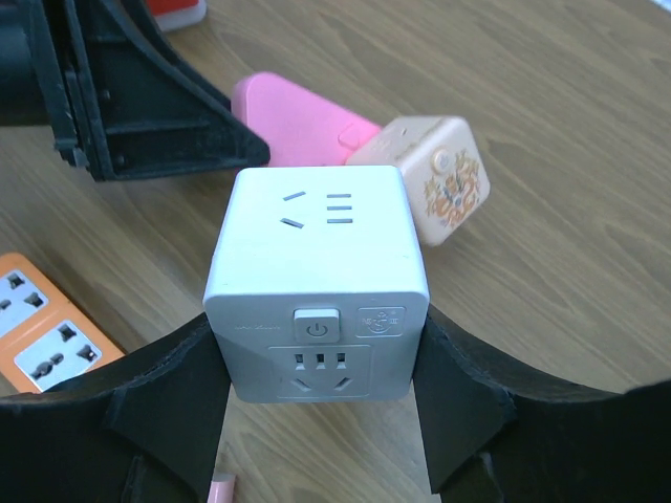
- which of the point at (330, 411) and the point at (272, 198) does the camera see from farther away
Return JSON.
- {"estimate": "point at (330, 411)"}
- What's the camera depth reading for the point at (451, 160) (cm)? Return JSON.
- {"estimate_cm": 21.8}
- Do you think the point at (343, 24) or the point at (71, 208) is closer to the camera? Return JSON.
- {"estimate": "point at (71, 208)"}
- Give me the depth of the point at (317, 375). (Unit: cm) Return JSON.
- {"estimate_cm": 12.9}
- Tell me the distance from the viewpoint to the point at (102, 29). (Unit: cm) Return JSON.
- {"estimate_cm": 17.8}
